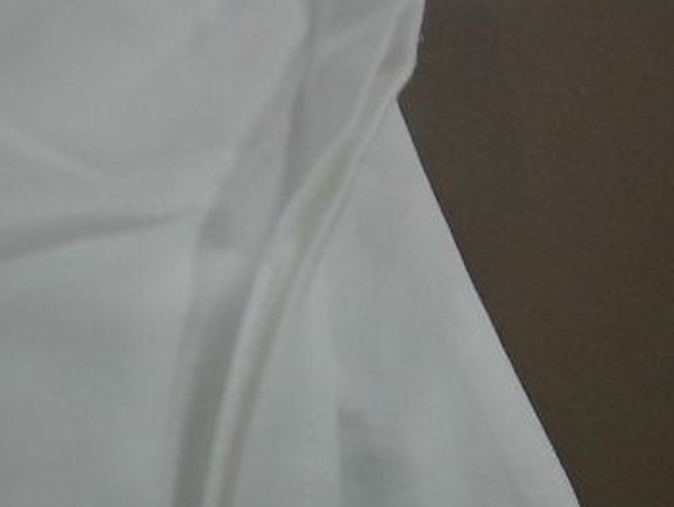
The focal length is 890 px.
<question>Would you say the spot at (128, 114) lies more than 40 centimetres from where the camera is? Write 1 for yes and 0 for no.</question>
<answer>0</answer>
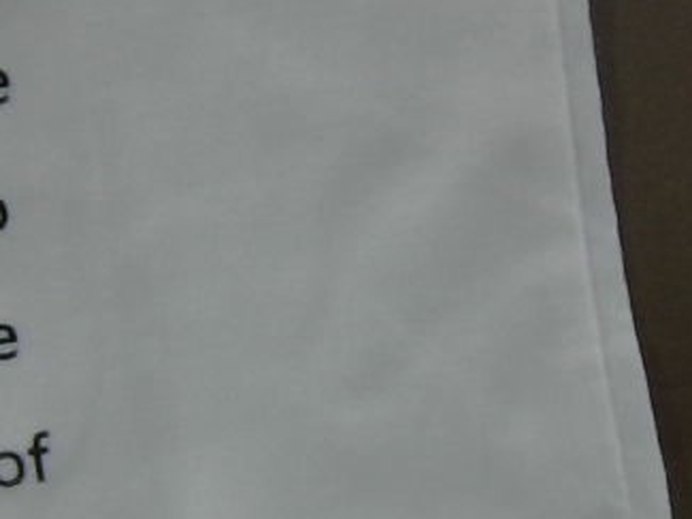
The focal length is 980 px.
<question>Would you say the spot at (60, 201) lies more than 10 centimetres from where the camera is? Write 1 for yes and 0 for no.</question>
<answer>1</answer>
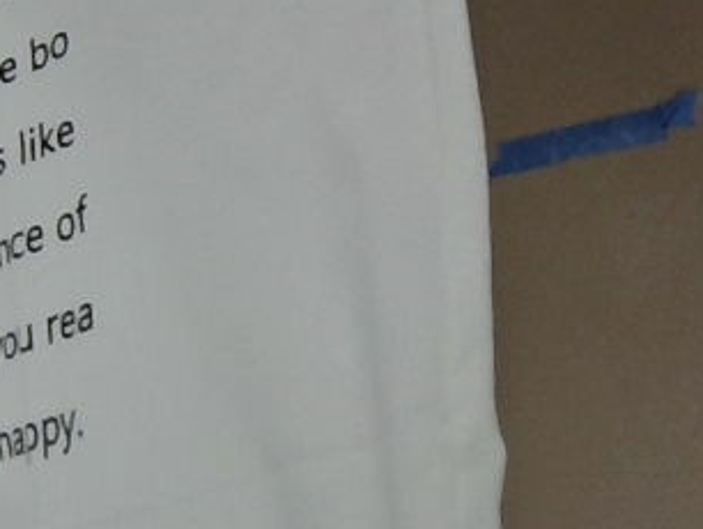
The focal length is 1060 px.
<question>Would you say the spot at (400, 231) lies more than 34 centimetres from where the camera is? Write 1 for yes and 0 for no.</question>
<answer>0</answer>
